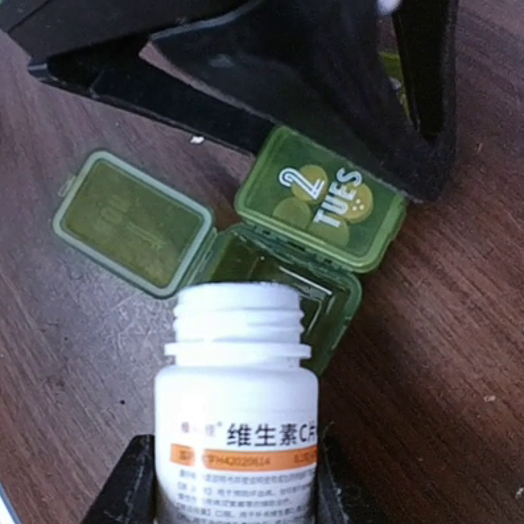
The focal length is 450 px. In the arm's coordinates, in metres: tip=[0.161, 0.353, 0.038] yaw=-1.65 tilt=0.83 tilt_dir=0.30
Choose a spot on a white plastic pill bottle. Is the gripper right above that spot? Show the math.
White plastic pill bottle: pixel (232, 433)
Where the gripper would land: (239, 460)
Offset right in the picture ≈ 0.007 m
Offset up in the picture ≈ 0.010 m
Picture right, in the arm's axes = (cos(yaw), sin(yaw)) = (cos(-1.65), sin(-1.65)) = (-0.079, -0.997)
Picture up, in the arm's axes = (-sin(yaw), cos(yaw)) = (0.997, -0.079)
Move = offset right · picture right + offset up · picture up = 0.007 · (-0.079, -0.997) + 0.010 · (0.997, -0.079) = (0.009, -0.008) m
Target = tip + move = (0.161, 0.353) + (0.009, -0.008) = (0.170, 0.345) m
Length of the move = √(0.009² + (-0.008)²) = 0.012 m
Lined up (within 0.02 m)? 0.012 < 0.02, so yes
